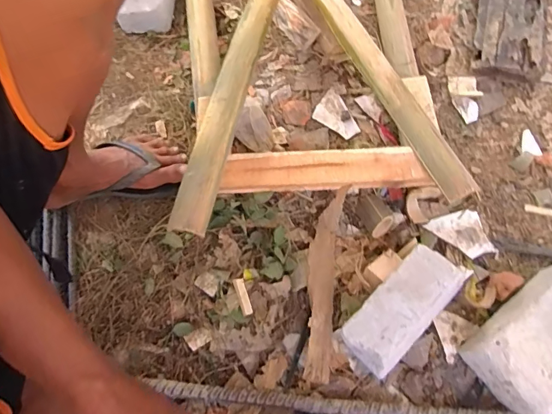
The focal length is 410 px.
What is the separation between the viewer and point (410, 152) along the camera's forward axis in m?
0.654

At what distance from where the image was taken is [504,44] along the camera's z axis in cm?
75.3

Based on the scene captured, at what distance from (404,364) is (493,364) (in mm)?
124

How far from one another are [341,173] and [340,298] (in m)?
0.200

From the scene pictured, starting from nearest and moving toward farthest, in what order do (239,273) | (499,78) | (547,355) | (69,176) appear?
(547,355) < (69,176) < (239,273) < (499,78)

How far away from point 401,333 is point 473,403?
16.3cm

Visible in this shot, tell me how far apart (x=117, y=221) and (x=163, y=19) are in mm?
445

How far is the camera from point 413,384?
0.628 metres

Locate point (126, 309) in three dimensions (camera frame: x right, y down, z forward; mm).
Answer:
(-233, 156, 668)

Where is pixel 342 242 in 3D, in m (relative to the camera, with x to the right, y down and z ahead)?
(0.110, 0.056, 0.691)

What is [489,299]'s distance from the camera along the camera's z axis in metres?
0.651

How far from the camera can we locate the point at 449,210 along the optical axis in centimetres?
70.5

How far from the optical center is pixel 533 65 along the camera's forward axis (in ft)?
2.379

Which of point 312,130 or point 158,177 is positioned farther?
point 312,130

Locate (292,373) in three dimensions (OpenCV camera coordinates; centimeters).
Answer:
(2.6, 24.5, 64.7)

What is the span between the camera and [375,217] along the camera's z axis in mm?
672

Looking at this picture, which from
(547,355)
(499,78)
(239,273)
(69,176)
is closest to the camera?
(547,355)

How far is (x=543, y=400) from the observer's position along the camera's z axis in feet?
1.731

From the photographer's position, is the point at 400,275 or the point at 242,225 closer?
the point at 400,275

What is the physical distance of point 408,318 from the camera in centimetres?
55.7

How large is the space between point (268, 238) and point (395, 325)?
0.253 m

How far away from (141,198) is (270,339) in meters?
0.323
